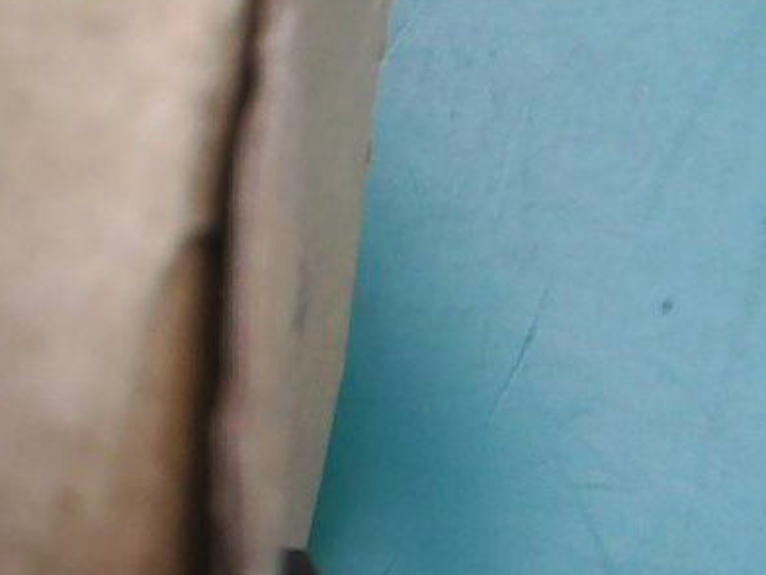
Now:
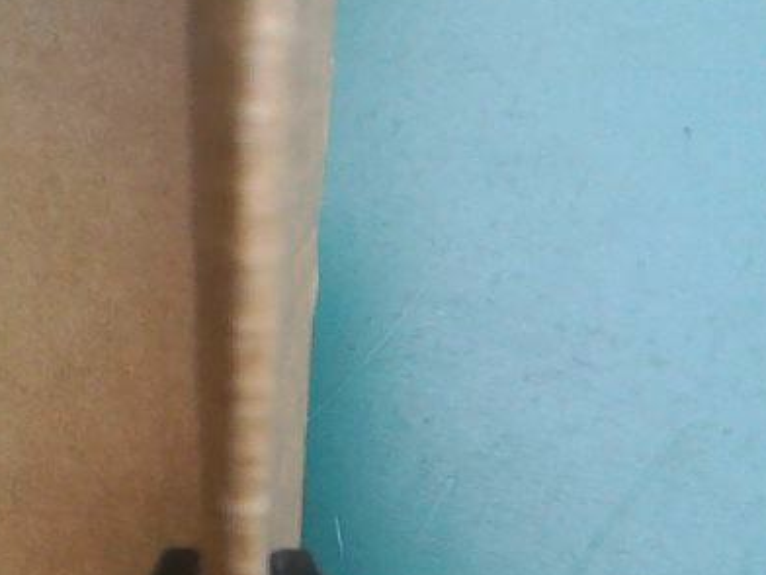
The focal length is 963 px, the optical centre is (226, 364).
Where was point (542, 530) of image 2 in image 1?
[626, 136]
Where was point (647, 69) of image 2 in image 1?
out of view
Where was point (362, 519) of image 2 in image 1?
[443, 166]
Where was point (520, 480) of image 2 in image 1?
[597, 91]
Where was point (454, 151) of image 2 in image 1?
out of view
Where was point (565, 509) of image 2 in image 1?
[647, 110]
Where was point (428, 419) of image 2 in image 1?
[495, 50]
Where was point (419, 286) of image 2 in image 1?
out of view
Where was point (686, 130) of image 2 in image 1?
out of view
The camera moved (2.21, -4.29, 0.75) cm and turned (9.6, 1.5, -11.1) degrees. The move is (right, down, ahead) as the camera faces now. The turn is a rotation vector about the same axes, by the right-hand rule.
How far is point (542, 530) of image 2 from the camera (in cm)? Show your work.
Same point in image 1: (626, 136)
Lens distortion: small
Corrected for the turn = (626, 136) rotated by (-9.6, -1.5, 11.1) degrees = (610, 378)
Disparity in y = 378 − 530 = -152 px
Pixels from centre = 378 − 364 = 14 px
Depth = (focal length × move down − pixels from centre × move ahead) / disparity = (963 × (-4.29) − 14 × 0.75) / (-152) = (-4131.27 − 10.5) / (-152) = -4141.77 / (-152) = 27.2 cm
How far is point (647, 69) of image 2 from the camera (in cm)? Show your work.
Same point in image 1: out of view, so can't triangulate
Depth ≈ 29.3 cm
